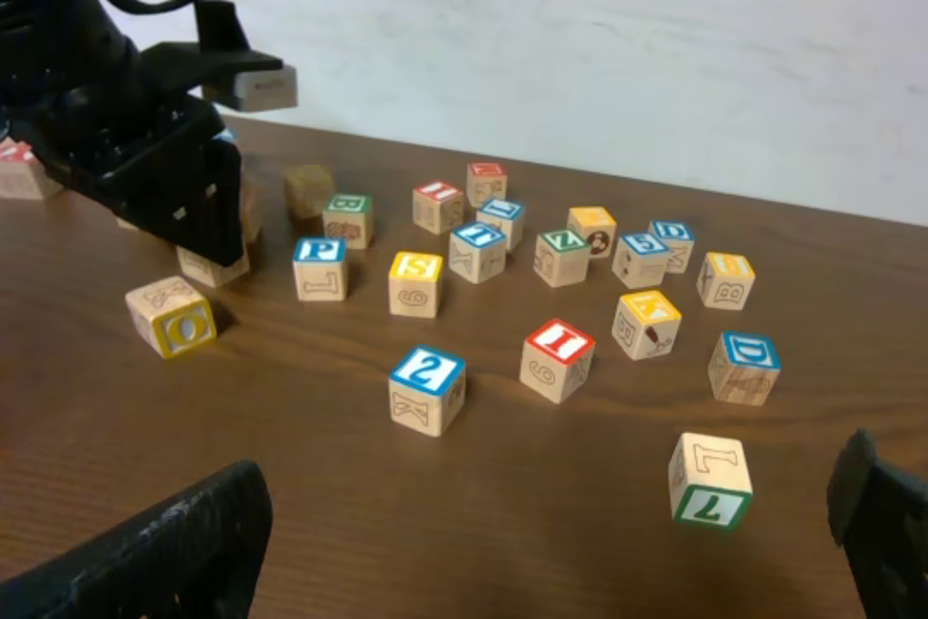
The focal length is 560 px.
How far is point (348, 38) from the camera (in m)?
0.54
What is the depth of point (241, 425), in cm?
27.8
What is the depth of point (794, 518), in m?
0.28
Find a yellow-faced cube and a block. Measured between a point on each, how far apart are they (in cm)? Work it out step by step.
Yellow-faced cube: pixel (727, 275), depth ≈ 40.1 cm
Block: pixel (559, 346), depth ≈ 31.1 cm
Gap in the image plane ≈ 13.1 cm
Depth gap = 40.1 − 31.1 = 9.0 cm
Distance = √(gap in the image plane² + depth gap²) = √(13.1² + 9.0²) = 15.9 cm
